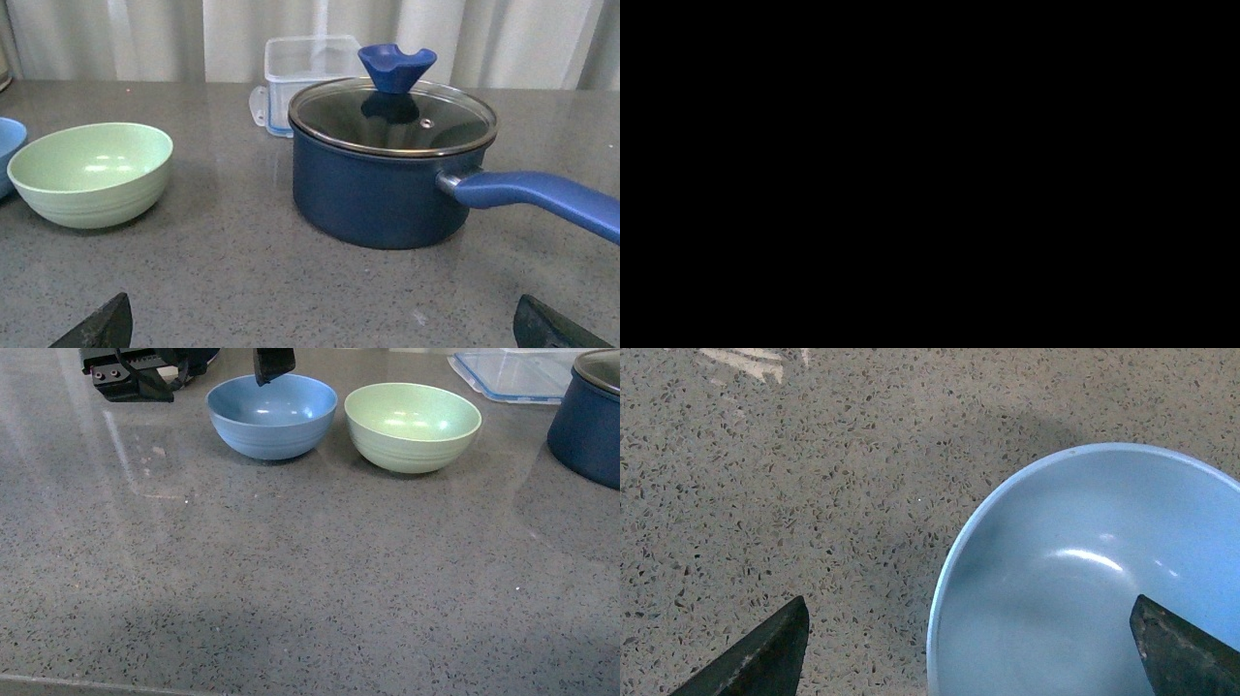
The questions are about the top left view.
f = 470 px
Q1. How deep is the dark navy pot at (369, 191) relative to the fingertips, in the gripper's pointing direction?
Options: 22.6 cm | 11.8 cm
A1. 22.6 cm

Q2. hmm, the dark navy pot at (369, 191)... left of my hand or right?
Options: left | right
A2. right

